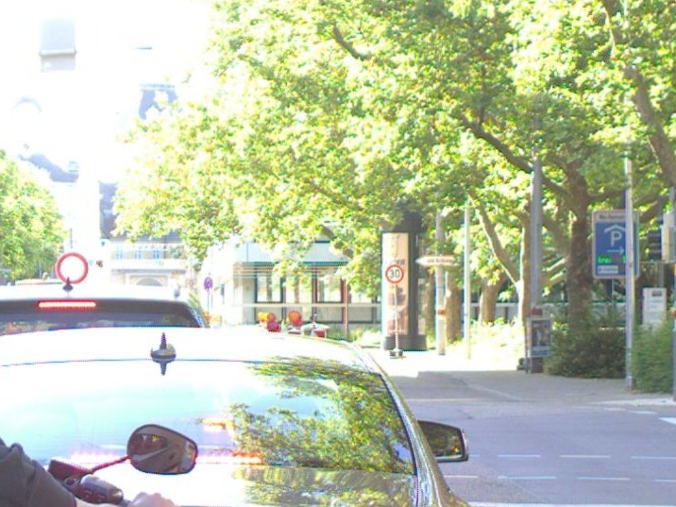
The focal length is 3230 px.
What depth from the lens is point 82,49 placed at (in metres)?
51.8

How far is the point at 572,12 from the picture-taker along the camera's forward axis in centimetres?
5776

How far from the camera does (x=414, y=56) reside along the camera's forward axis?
7229 cm

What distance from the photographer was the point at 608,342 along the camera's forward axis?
71753mm

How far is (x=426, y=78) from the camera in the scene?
74.4 metres

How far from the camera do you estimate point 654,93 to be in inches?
2230

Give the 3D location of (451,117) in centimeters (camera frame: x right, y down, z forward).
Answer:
(254, -301, 7252)

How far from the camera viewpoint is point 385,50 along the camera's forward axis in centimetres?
7692

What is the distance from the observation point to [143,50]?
171 ft

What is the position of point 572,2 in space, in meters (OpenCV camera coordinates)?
(4.19, -4.46, 58.36)

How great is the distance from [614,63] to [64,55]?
10199 mm

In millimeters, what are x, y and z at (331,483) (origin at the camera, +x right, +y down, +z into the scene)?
(-14, 568, 8019)

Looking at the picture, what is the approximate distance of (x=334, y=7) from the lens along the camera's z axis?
7720 centimetres
